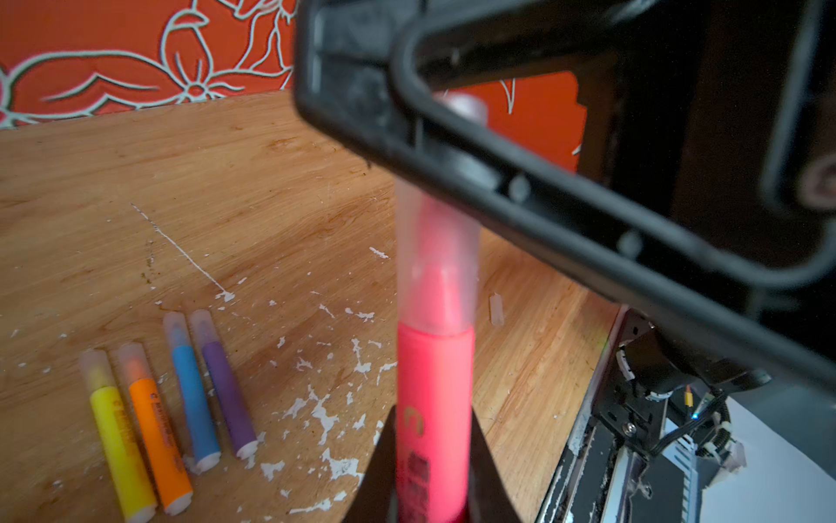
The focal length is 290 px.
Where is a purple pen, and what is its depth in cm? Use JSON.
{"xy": [239, 426], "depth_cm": 23.4}
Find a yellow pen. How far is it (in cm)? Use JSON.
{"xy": [137, 502], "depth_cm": 19.6}
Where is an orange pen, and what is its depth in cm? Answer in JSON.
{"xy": [175, 491], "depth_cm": 20.3}
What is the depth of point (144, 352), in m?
0.25
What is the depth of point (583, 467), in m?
0.30
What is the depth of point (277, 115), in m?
0.53
